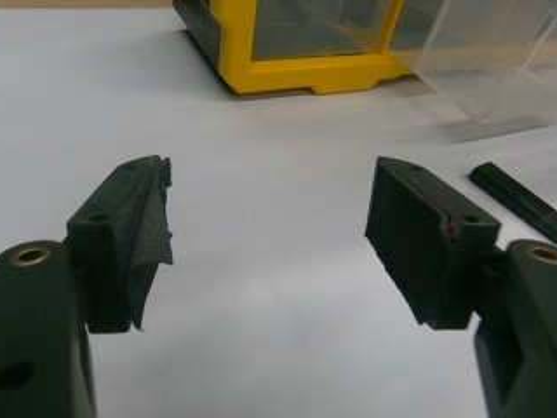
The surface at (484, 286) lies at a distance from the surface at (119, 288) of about 0.076 m.
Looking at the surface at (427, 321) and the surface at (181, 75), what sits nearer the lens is the surface at (427, 321).
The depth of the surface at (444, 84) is 0.272 m.
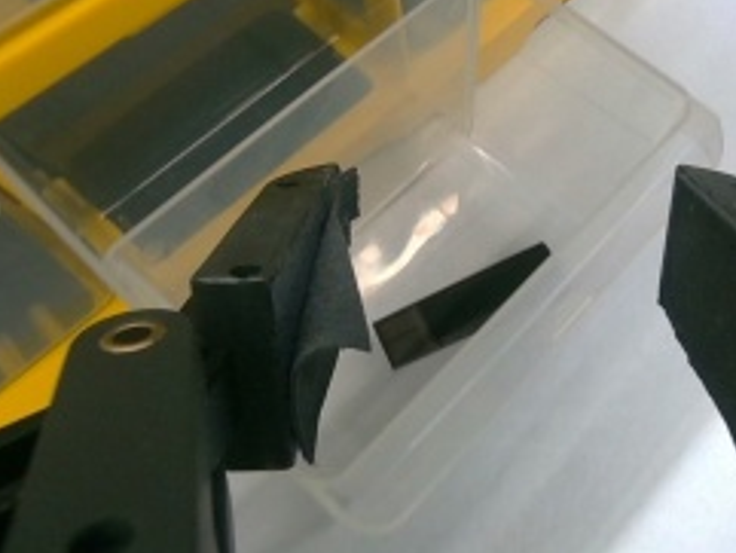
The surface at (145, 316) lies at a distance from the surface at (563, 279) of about 0.078 m.
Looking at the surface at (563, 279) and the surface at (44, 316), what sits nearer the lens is the surface at (563, 279).
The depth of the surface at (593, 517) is 0.201 m.
